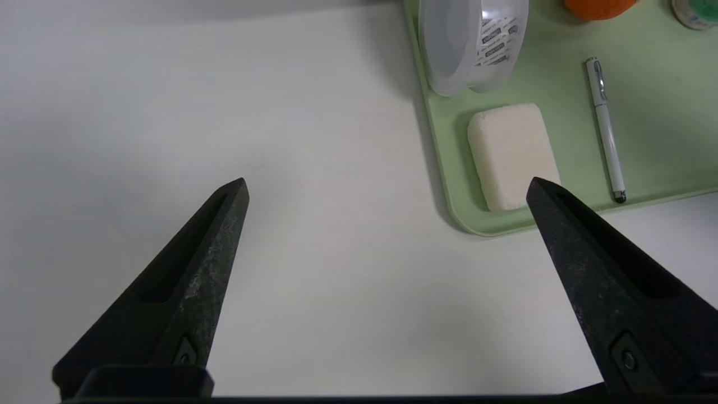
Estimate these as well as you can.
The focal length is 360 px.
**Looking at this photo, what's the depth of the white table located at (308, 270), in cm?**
approximately 29.1 cm

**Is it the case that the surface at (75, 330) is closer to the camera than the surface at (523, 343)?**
yes

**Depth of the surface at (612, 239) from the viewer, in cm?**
approximately 8.9 cm

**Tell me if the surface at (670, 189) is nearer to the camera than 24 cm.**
no

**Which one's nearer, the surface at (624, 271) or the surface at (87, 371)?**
the surface at (87, 371)

